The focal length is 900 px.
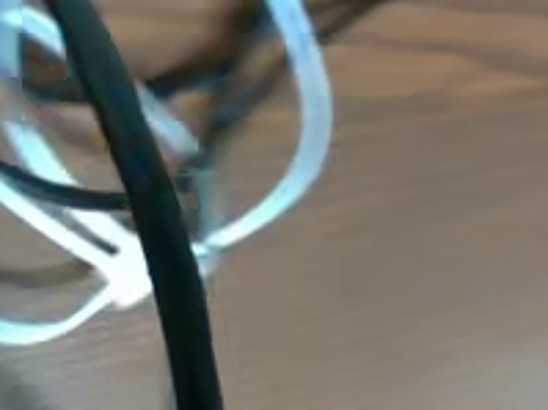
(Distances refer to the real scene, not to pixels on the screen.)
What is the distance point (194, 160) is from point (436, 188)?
93 millimetres

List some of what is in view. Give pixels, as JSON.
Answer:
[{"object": "black cable", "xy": [141, 207]}]

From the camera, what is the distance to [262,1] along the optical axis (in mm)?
259

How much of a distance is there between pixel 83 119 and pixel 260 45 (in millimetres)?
58

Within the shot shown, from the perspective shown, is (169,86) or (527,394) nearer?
(169,86)

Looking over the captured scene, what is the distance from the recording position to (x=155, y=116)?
244 mm

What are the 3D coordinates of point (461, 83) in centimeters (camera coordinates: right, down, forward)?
(6.1, -4.0, 30.5)

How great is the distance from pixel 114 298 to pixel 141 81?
0.195 feet

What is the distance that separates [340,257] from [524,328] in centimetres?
9.4

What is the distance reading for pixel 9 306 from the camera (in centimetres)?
22.7

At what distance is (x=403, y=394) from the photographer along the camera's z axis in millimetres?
309

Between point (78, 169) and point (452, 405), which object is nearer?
point (78, 169)

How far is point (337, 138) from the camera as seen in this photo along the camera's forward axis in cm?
27.9

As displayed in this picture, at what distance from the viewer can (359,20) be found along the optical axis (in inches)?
10.97

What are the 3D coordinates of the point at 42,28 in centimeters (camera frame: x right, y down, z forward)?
(-5.8, -4.4, 22.3)

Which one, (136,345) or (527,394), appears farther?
(527,394)

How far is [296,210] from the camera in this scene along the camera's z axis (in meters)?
0.274

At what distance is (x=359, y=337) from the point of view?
0.966ft
